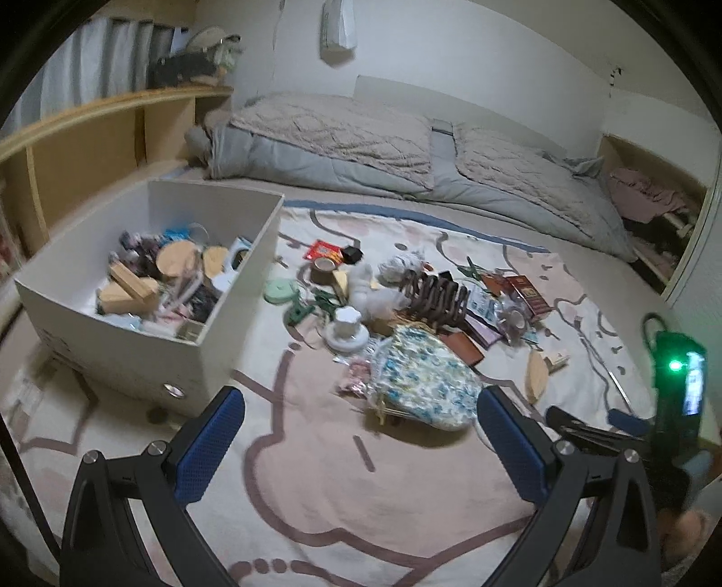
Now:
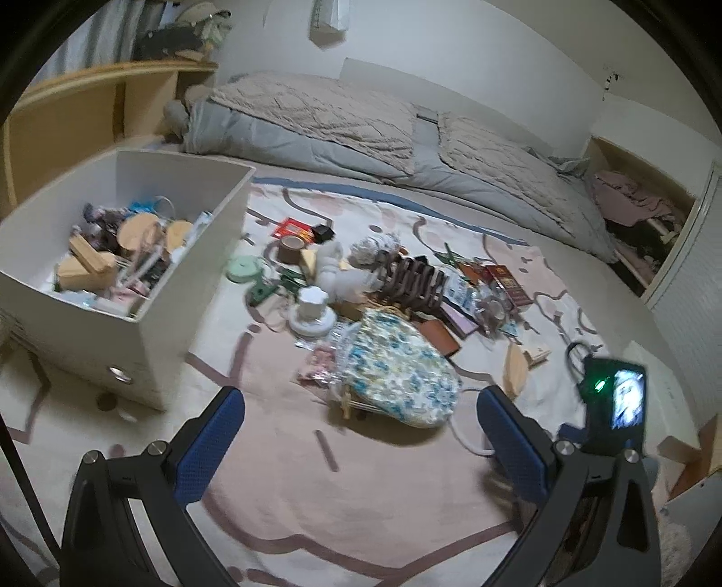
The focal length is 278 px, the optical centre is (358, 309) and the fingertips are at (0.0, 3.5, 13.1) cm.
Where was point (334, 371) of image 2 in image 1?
[370, 383]
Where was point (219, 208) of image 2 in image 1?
[259, 237]
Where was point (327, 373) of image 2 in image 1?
[364, 384]
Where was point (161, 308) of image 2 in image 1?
[215, 332]
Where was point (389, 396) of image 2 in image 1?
[420, 403]
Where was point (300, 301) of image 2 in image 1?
[336, 321]
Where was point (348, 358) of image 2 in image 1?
[382, 370]
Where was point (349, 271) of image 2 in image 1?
[379, 290]
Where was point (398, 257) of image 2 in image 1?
[424, 274]
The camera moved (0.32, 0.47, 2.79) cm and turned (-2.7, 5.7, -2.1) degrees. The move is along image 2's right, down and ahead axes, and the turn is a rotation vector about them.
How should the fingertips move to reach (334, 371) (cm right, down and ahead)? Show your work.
Same point in image 1: (370, 383)
Lens distortion: small
Corrected for the turn = (370, 383) rotated by (2.7, -5.7, 2.1) degrees = (340, 369)
Shift in x = 340 - 334 = 6 px, too small to triangulate
Estimated depth ≈ 24.2 cm
Right of the camera = (x - centre x) × depth / focal length = (334 - 358) × 24.2 / 278 = -2.1 cm
Down from the camera = (y - centre y) × depth / focal length = (371 - 309) × 24.2 / 278 = 5.4 cm
From the fingertips = (right, down, depth) - fingertips = (-2.1, 5.4, 24.2) - (0.0, 3.5, 13.1) = (-2.1, 1.9, 11.1) cm
Between the fingers? no
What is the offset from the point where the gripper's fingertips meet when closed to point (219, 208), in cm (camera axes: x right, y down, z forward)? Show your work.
Same point in image 1: (259, 237)
Lens distortion: too large to triangulate
Estimated depth ≈ 22.2 cm
Right of the camera ≈ -12.8 cm
Down from the camera ≈ -9.4 cm
From the fingertips = (right, down, depth) - fingertips = (-12.8, -9.4, 22.2) - (0.0, 3.5, 13.1) = (-12.8, -12.9, 9.1) cm
Between the fingers? no
